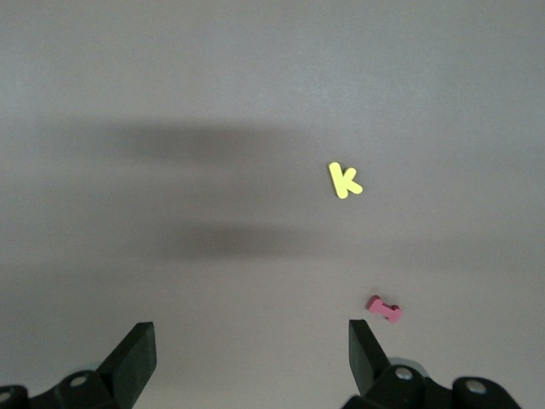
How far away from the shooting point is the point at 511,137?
0.947ft

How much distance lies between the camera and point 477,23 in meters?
0.265

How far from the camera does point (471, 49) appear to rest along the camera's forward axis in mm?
270

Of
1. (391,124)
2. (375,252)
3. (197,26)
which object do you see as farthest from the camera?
(375,252)

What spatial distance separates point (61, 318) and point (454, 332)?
1.303ft

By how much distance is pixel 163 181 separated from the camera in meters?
0.291

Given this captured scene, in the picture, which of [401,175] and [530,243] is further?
[530,243]

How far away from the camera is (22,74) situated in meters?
0.266

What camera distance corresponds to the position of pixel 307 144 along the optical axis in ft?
0.938

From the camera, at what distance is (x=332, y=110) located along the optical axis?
0.279m

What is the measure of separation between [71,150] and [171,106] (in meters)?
0.096

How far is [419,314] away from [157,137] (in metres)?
0.303

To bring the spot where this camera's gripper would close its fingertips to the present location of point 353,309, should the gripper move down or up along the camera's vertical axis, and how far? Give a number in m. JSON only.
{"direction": "down", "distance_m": 0.044}

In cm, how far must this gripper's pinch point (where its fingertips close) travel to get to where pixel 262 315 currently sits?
17.0

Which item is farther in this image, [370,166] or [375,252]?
[375,252]

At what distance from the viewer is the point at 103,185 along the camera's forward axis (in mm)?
291

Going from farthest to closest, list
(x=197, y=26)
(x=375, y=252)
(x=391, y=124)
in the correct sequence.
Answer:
(x=375, y=252)
(x=391, y=124)
(x=197, y=26)

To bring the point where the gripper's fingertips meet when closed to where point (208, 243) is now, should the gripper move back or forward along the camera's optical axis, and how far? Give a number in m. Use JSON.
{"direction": "forward", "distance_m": 0.143}

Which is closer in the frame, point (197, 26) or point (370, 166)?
point (197, 26)

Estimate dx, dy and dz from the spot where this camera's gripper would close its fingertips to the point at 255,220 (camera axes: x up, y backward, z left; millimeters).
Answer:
(47, -138, 6)

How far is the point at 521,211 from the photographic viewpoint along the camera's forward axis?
306 millimetres

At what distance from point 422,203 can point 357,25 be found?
163 millimetres

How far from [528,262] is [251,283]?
27.1cm

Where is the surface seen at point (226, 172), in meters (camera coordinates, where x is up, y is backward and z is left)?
(0.029, -0.290, 0.042)

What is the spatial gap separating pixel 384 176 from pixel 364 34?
0.119 meters

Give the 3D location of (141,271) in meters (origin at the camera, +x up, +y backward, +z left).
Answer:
(-0.062, -0.312, 0.126)

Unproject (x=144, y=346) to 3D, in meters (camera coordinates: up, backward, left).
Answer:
(-0.058, -0.136, 0.054)
